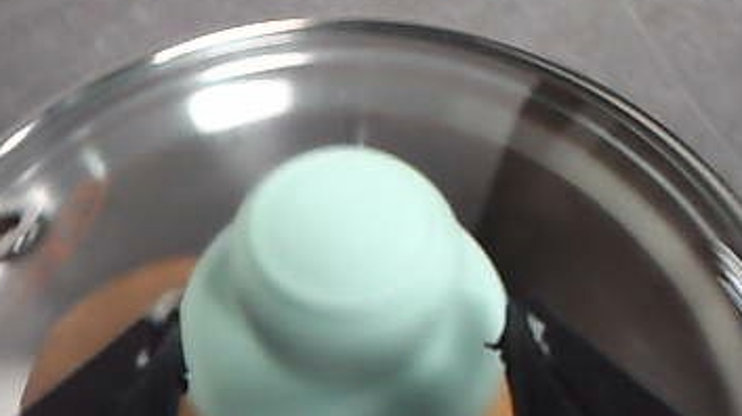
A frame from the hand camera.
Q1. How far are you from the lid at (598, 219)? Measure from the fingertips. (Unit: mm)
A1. Roughly 84 mm

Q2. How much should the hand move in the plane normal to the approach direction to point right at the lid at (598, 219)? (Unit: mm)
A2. Right by 52 mm, down by 20 mm

